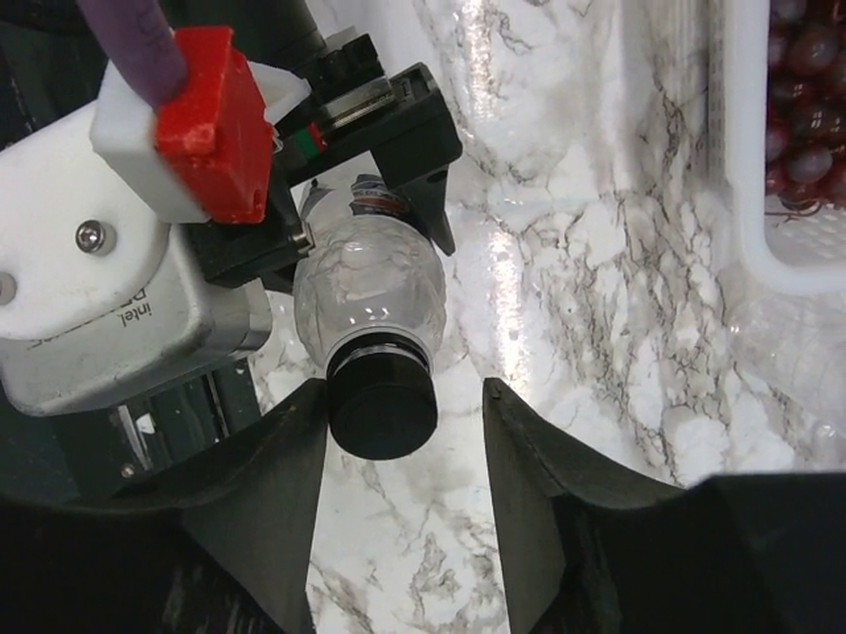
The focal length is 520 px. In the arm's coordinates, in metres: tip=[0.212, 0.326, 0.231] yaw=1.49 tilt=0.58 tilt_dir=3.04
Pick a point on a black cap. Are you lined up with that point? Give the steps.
Black cap: at (384, 406)
Where the gripper would land: (405, 388)
Error right in the picture ≈ -0.005 m
Error up in the picture ≈ 0.003 m
Picture right, in the arm's axes = (cos(yaw), sin(yaw)) = (cos(1.49), sin(1.49)) = (0.081, 0.997)
Picture up, in the arm's axes = (-sin(yaw), cos(yaw)) = (-0.997, 0.081)
Move = error right · picture right + error up · picture up = -0.005 · (0.081, 0.997) + 0.003 · (-0.997, 0.081) = (-0.003, -0.005) m
Target = tip + move = (0.212, 0.326) + (-0.003, -0.005) = (0.209, 0.321) m
Length of the move = √((-0.003)² + (-0.005)²) = 0.006 m
Lined up (within 0.02 m)? 0.006 < 0.02, so yes
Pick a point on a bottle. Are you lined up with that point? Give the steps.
Bottle: at (368, 287)
Where the gripper would land: (405, 388)
Error right in the picture ≈ -0.011 m
Error up in the picture ≈ 0.025 m
Picture right, in the arm's axes = (cos(yaw), sin(yaw)) = (cos(1.49), sin(1.49)) = (0.081, 0.997)
Picture up, in the arm's axes = (-sin(yaw), cos(yaw)) = (-0.997, 0.081)
Move = error right · picture right + error up · picture up = -0.011 · (0.081, 0.997) + 0.025 · (-0.997, 0.081) = (-0.026, -0.009) m
Target = tip + move = (0.212, 0.326) + (-0.026, -0.009) = (0.186, 0.317) m
Length of the move = √((-0.026)² + (-0.009)²) = 0.028 m
Lined up (within 0.02 m)? 0.028 ≥ 0.02, so no
